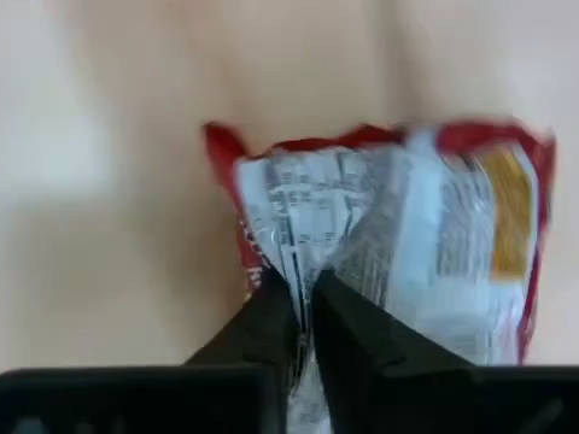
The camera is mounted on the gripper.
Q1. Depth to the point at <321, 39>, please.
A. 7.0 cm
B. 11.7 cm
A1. B

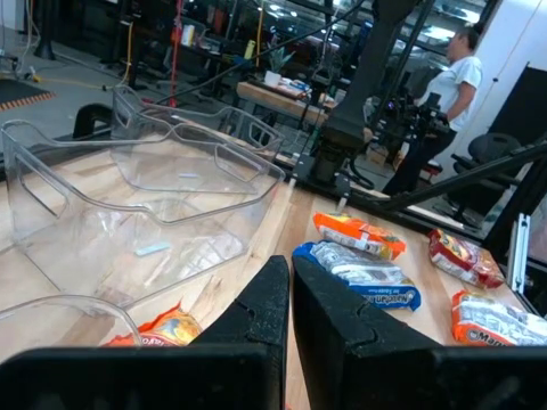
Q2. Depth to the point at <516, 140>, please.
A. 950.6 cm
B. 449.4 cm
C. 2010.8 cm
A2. B

